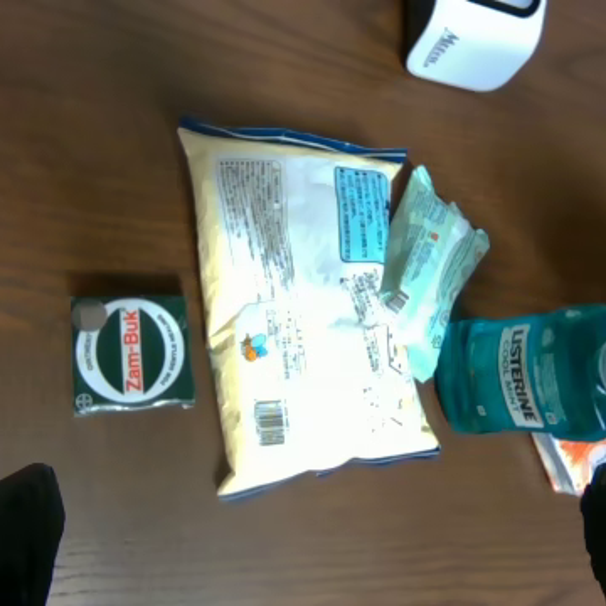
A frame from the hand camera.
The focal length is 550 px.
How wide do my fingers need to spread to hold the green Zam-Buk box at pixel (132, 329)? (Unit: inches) 2.3 inches.
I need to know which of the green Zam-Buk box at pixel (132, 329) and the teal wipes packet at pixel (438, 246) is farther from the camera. The teal wipes packet.
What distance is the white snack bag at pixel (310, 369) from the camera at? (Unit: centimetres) 30.7 centimetres.
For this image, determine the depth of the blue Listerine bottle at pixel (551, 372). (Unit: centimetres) 28.9 centimetres.
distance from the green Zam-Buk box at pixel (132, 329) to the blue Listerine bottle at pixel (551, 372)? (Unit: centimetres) 22.4 centimetres.
